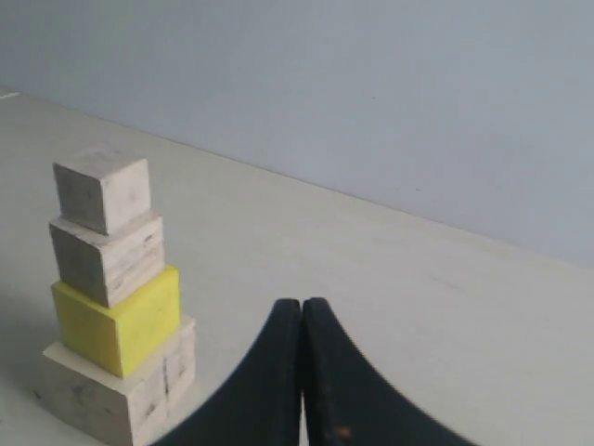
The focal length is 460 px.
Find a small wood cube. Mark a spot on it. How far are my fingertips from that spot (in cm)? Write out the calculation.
Where the fingertips would meet: at (301, 332), depth: about 12.0 cm
Small wood cube: at (104, 188), depth: about 26.8 cm
Ahead = object depth - fingertip depth = 26.8 - 12.0 = 14.8 cm
Right of the fingertips: about -11.3 cm
Down from the fingertips: about -4.3 cm
Straight-line distance = sqrt(ahead^2 + right^2 + down^2) = sqrt(14.8^2 + (-11.3)^2 + (-4.3)^2) = 19.1 cm
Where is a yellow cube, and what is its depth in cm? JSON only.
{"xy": [118, 336], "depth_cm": 30.2}
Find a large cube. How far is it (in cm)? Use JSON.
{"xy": [118, 411], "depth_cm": 32.9}
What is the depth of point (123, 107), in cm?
84.5
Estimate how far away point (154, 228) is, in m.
0.306
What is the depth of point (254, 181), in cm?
73.8
